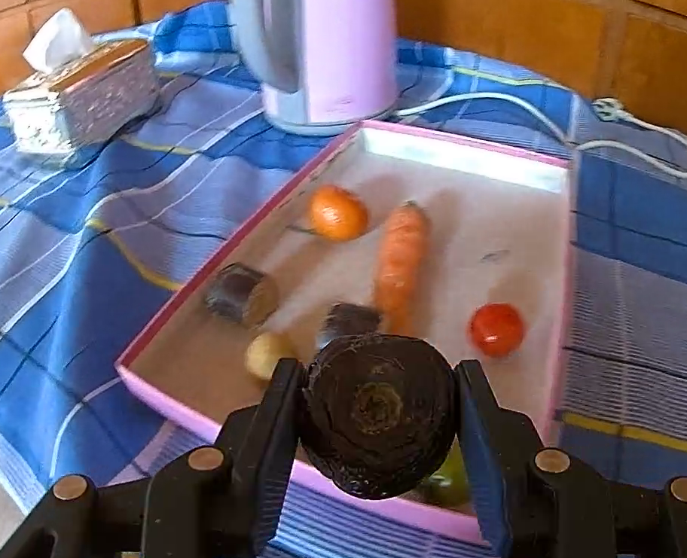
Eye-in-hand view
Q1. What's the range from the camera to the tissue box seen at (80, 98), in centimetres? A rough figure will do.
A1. The depth of the tissue box seen at (80, 98) is 39 centimetres.

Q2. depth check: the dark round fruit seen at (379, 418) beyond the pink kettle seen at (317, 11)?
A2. No.

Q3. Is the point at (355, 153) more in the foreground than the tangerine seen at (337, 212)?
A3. No.

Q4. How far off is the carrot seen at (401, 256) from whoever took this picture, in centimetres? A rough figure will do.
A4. The estimated depth of the carrot seen at (401, 256) from the camera is 26 centimetres.

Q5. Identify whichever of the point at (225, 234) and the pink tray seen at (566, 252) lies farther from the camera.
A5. Between the pink tray seen at (566, 252) and the point at (225, 234), the one that lies farther from the camera is the point at (225, 234).

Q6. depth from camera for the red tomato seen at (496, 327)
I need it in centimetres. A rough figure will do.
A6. The depth of the red tomato seen at (496, 327) is 22 centimetres.

